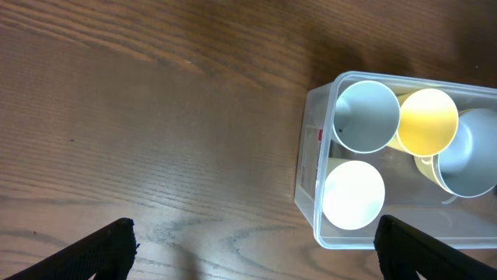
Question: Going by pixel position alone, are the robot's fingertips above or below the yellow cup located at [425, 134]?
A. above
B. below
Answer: B. below

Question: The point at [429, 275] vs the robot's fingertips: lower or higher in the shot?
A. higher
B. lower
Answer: B. lower

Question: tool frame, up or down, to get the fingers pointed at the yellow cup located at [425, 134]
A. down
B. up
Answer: A. down

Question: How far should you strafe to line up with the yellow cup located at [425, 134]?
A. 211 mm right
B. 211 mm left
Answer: A. 211 mm right

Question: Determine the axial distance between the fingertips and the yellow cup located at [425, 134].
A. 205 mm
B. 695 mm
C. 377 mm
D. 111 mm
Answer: A. 205 mm

